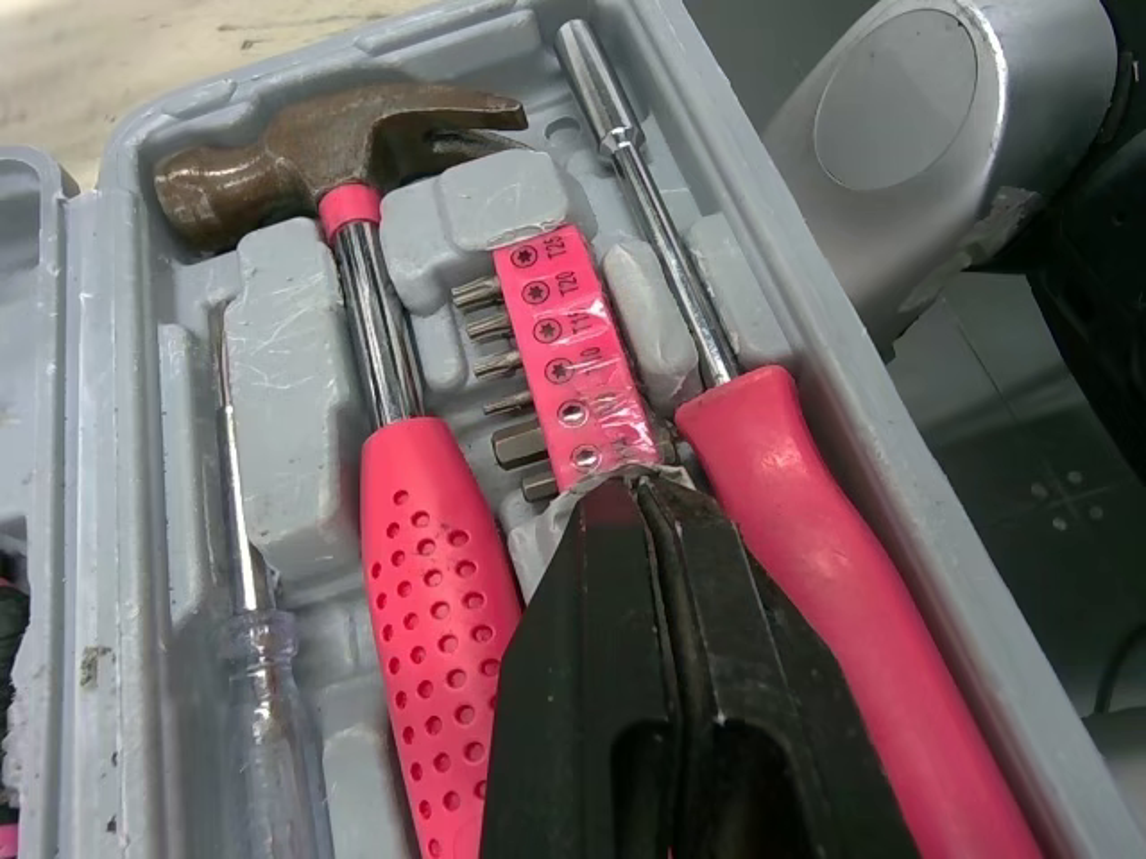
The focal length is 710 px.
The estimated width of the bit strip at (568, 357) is 1.6 cm.
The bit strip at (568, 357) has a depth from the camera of 11.4 cm.
